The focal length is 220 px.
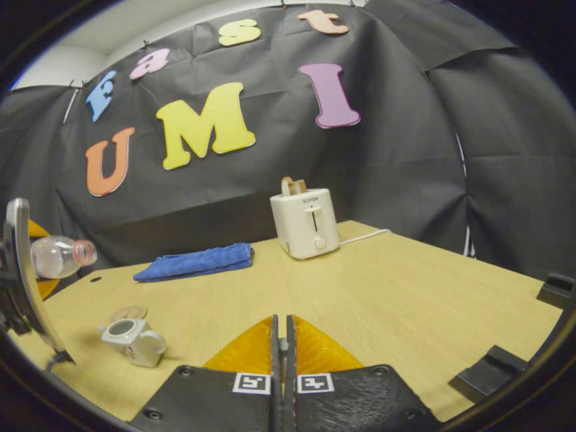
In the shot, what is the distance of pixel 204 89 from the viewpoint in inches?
28.26

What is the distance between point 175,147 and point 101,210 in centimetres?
48.8

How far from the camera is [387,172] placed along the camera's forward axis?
734 millimetres

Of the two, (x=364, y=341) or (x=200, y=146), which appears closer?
(x=364, y=341)

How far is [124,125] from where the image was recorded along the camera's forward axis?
2.438ft

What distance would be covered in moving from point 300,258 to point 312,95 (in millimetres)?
655

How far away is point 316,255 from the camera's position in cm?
52.6

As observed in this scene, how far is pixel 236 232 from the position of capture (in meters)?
0.783

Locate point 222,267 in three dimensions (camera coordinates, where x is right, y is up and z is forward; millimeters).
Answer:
(-171, -151, 543)

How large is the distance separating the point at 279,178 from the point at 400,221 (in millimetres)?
481

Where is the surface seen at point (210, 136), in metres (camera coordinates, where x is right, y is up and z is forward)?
(-0.286, 0.349, 0.742)

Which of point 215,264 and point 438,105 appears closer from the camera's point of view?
point 215,264

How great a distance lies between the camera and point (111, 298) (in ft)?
1.327

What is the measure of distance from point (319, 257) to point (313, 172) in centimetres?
36.8

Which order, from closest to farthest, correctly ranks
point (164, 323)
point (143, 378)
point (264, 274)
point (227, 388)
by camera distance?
1. point (227, 388)
2. point (143, 378)
3. point (164, 323)
4. point (264, 274)

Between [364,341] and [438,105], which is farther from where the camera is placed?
[438,105]

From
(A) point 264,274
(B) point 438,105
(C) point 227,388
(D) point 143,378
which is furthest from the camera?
(B) point 438,105

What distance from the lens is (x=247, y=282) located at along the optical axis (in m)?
0.445

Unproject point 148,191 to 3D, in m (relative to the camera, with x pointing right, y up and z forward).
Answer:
(-0.559, 0.130, 0.758)

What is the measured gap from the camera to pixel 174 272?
0.522 metres

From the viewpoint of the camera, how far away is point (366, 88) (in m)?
0.686

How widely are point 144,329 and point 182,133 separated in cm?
80.4

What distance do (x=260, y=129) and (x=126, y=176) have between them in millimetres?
611
